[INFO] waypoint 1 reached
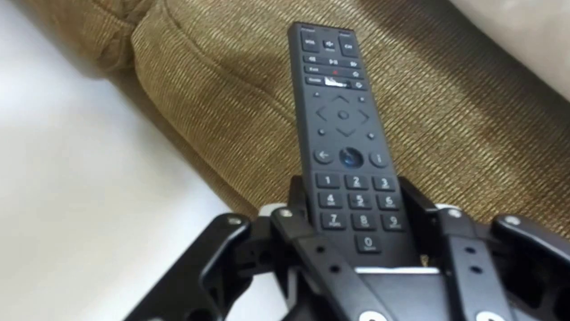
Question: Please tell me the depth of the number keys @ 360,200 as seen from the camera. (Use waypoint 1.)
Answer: 143 millimetres

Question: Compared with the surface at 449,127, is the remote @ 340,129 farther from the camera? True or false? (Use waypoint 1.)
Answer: false

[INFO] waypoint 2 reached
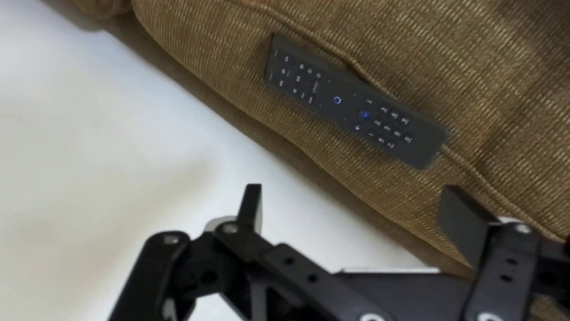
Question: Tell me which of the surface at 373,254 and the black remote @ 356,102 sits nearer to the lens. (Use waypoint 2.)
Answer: the black remote @ 356,102

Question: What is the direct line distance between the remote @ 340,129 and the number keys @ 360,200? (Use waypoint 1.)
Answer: 41 millimetres

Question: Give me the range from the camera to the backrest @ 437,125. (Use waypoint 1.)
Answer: 266 millimetres

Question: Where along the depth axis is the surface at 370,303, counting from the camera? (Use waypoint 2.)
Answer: 73 millimetres

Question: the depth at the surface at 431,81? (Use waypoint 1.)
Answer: 273 millimetres

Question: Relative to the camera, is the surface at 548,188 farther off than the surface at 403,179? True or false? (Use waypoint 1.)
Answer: true

